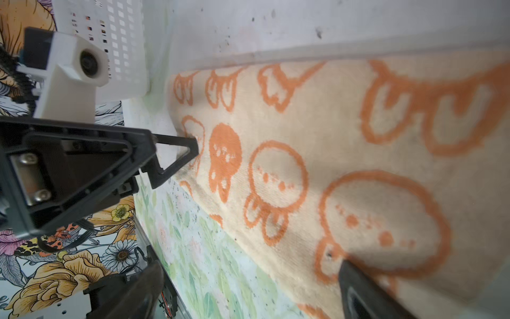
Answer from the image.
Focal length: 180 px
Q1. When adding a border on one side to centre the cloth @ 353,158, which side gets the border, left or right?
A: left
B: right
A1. B

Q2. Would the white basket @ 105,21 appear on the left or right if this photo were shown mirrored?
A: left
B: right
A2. B

